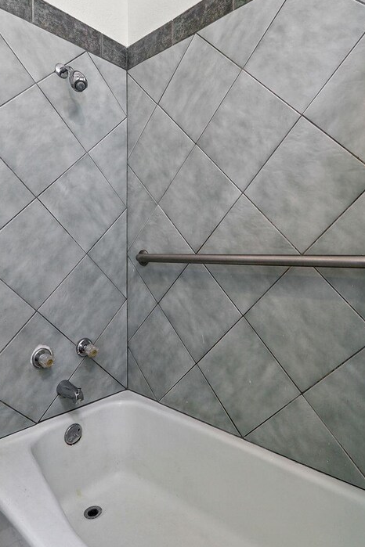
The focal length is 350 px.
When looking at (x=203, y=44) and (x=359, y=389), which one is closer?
(x=359, y=389)

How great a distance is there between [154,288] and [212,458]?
0.62 metres

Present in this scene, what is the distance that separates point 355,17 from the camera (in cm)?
83

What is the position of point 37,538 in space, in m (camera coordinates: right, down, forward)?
(-0.29, 0.53, 0.73)

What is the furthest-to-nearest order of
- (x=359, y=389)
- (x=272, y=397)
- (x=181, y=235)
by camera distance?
1. (x=181, y=235)
2. (x=272, y=397)
3. (x=359, y=389)

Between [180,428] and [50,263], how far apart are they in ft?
2.40

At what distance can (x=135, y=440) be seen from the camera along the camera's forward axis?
1.39 meters

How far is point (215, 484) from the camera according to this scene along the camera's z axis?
1.15 m

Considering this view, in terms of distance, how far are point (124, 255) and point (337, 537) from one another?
113 cm

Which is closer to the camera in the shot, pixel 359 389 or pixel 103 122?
pixel 359 389

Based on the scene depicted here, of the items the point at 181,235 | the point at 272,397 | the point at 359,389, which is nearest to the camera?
the point at 359,389

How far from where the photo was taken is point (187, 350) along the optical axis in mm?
1267

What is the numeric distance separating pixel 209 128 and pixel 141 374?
976mm

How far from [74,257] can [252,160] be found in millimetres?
713

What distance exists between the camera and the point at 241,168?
1.07m

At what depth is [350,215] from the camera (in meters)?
0.87

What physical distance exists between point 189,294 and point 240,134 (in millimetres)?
559

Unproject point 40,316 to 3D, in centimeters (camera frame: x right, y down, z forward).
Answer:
(-48, 14, 121)

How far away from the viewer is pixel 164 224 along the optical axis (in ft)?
4.33

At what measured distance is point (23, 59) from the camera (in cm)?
111

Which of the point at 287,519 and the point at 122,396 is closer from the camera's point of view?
the point at 287,519

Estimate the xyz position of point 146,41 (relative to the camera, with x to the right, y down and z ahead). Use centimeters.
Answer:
(-14, -92, 135)

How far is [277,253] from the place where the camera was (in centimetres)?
101
